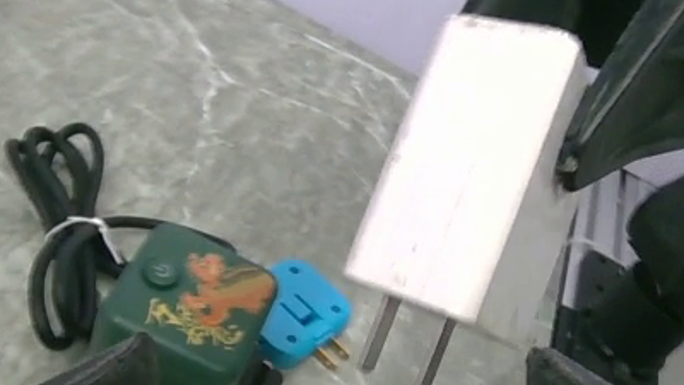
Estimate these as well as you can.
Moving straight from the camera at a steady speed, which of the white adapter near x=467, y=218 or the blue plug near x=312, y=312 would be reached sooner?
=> The white adapter.
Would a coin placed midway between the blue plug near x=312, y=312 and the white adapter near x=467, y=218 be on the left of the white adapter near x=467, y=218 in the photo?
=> Yes.
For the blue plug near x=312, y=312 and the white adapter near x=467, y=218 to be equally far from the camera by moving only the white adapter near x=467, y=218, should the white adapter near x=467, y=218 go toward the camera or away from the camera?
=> Away from the camera.
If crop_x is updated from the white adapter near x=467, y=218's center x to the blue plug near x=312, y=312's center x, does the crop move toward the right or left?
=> Left.
